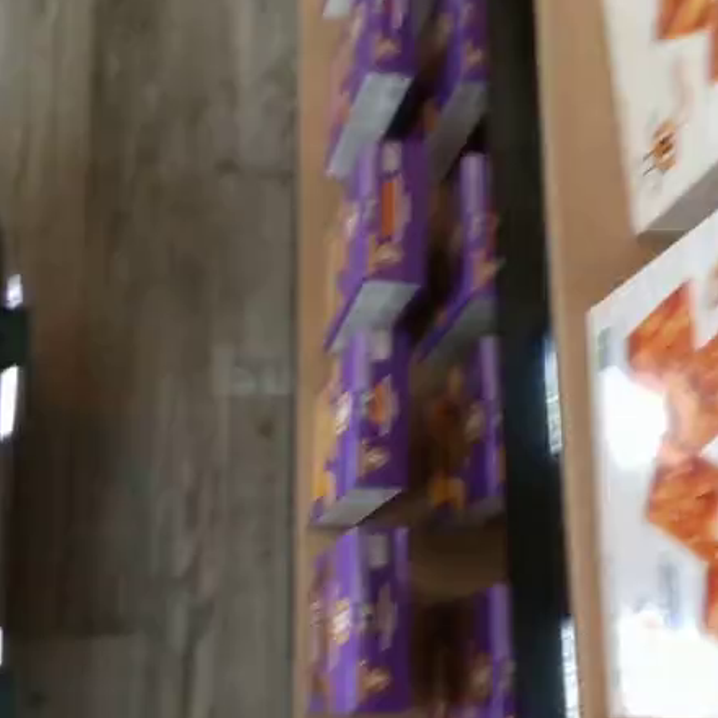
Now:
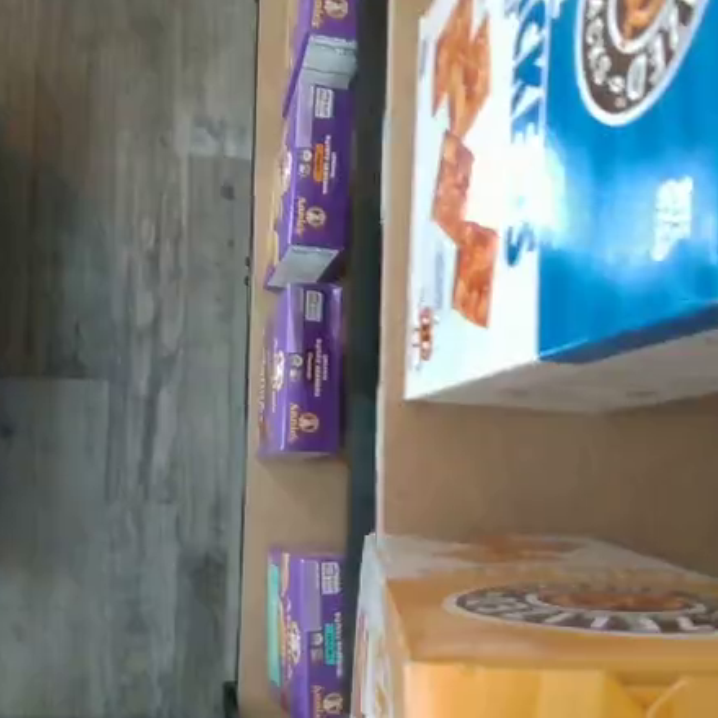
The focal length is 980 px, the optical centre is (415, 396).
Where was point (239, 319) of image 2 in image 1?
[279, 559]
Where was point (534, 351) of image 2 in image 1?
out of view
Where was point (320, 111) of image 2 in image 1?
[378, 354]
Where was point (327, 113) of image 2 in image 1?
[385, 354]
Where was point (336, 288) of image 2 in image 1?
[404, 527]
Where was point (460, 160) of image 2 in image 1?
[701, 473]
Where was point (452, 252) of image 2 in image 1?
[697, 568]
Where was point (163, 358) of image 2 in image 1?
[202, 608]
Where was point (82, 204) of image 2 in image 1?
[120, 451]
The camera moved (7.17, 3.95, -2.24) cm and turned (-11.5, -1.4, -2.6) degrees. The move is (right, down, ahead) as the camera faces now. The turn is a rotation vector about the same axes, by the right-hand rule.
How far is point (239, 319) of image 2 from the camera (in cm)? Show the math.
In image 1: (279, 559)
Lens distortion: small
With the camera's turn undone = (279, 559) rotated by (11.5, 1.4, 2.6) degrees = (302, 355)
Parallax in x = 302 - 239 = 63 px
Pixels from centre = 302 - 415 = -113 px
Depth = (focal length * move right - pixels from centre * move ahead) / parallax = (980 * 7.17 - (-113) * (-2.24)) / 63 = (7026.6 - 253.12) / 63 = 6773.48 / 63 = 107.5 cm
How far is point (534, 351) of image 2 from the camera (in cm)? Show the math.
In image 1: out of view, so can't triangulate
Depth ≈ 22.8 cm
